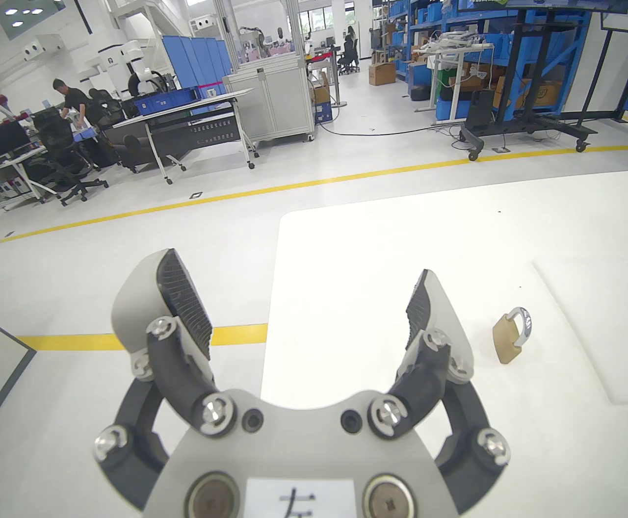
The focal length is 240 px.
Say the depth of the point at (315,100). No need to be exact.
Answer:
339 centimetres from the camera.
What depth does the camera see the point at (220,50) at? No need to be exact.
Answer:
Close to 599 centimetres.
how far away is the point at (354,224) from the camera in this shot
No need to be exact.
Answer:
That's 45 centimetres.
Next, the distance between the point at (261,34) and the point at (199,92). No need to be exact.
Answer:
98 centimetres or so.
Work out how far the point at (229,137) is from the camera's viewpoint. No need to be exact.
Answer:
264 centimetres or so.
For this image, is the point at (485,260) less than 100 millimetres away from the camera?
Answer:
no
